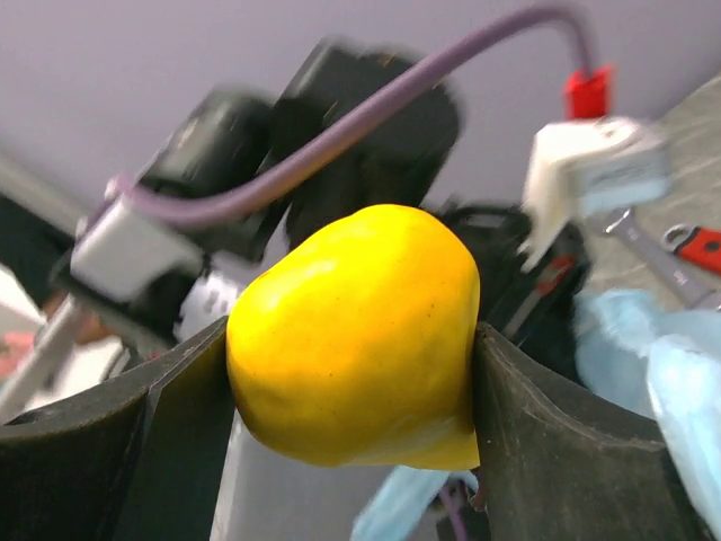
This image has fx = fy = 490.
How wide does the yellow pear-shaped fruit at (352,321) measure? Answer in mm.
Around 59 mm, I'd say.
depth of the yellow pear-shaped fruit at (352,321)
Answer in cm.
Its depth is about 10.4 cm.
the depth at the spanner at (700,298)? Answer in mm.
I'd estimate 407 mm.
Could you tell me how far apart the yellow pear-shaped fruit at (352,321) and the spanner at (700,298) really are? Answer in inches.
Roughly 16.2 in.
